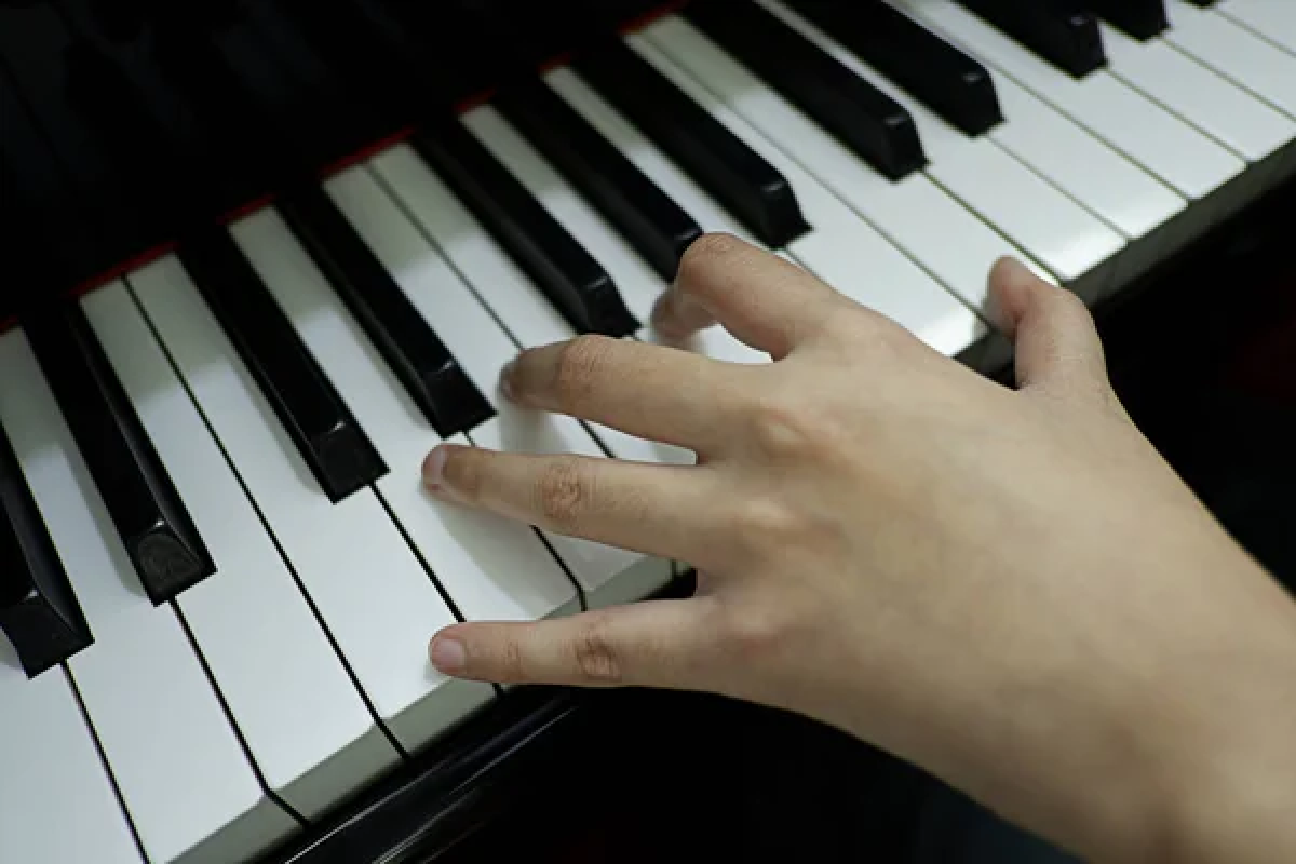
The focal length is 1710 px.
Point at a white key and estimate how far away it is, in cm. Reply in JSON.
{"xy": [247, 595], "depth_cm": 39.4}
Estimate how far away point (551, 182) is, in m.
0.468
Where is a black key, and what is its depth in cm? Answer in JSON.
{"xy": [119, 454], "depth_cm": 41.2}
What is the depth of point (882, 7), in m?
0.495
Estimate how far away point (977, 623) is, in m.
0.348
